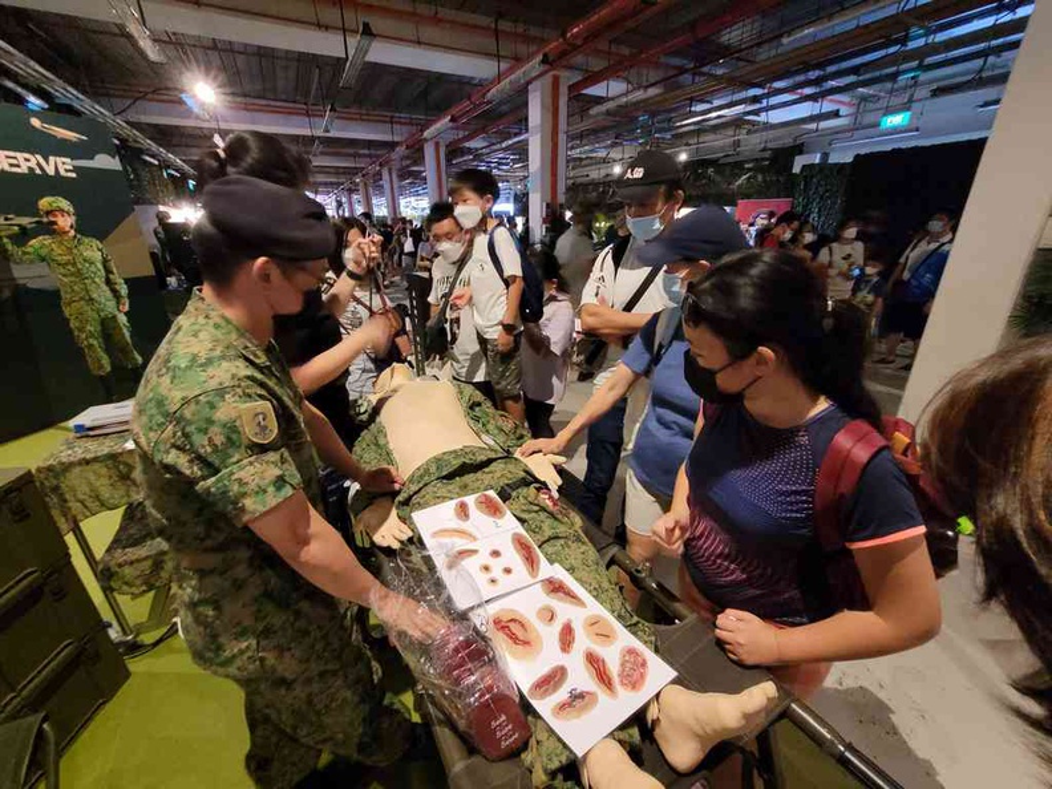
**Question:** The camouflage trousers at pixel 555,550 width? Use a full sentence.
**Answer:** The breadth of the camouflage trousers at pixel 555,550 is about 449 millimeters.

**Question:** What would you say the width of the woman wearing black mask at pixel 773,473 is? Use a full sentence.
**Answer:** The width of the woman wearing black mask at pixel 773,473 is 416 millimeters.

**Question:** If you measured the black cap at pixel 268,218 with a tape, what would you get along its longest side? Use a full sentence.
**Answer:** At its longest, the black cap at pixel 268,218 measures roughly 229 millimeters.

